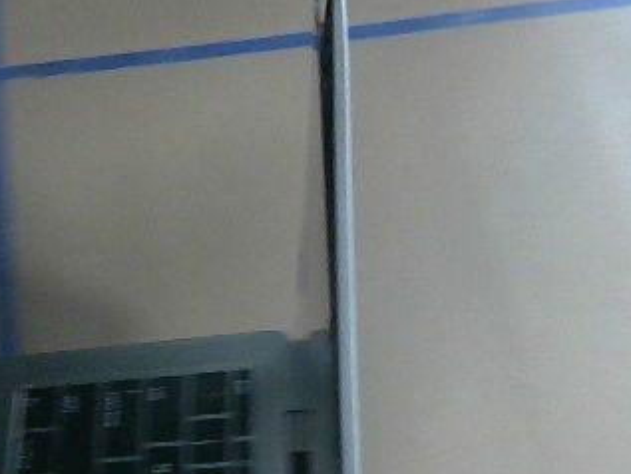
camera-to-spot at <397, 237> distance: 47.4 cm
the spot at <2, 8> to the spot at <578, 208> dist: 32.8 cm
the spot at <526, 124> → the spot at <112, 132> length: 22.2 cm
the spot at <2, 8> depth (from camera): 50.5 cm
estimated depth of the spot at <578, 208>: 49.5 cm
